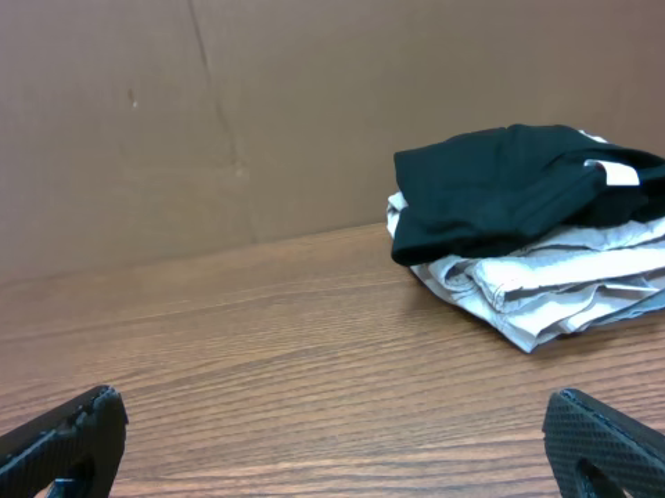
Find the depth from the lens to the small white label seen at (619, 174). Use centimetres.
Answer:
33.3 centimetres, roughly.
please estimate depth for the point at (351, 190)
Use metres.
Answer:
Looks like 0.609 metres.
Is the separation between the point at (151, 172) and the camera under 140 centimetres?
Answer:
yes
